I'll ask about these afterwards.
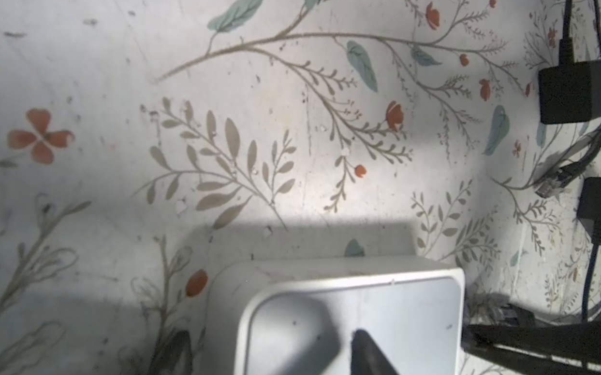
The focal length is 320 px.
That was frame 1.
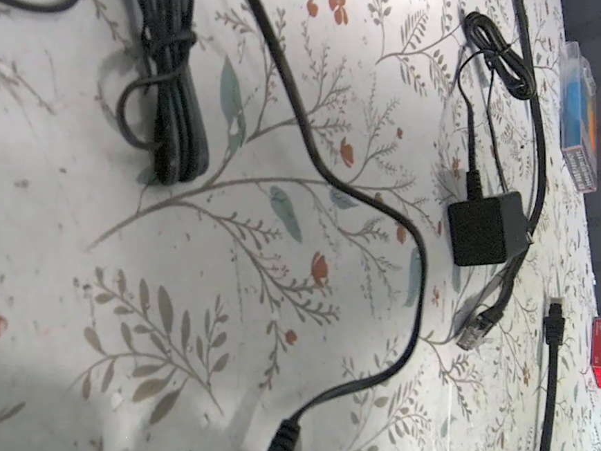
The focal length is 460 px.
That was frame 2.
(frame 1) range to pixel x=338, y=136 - 13 centimeters.
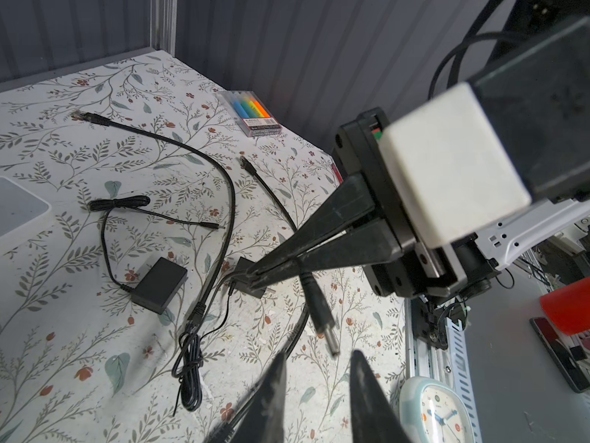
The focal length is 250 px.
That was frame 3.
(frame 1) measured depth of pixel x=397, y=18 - 14 centimeters.
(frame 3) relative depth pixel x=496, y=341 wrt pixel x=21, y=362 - 24 centimeters.
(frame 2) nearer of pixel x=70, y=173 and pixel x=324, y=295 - Pixel x=70, y=173.
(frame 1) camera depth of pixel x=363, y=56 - 13 centimeters.
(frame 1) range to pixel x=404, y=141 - 15 centimeters.
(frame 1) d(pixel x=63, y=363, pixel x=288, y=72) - 10 centimeters.
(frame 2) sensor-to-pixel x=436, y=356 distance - 27 centimeters.
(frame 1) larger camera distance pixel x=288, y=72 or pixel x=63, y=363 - Pixel x=288, y=72.
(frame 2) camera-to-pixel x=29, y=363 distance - 8 centimeters.
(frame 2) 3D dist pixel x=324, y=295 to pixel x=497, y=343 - 22 centimeters.
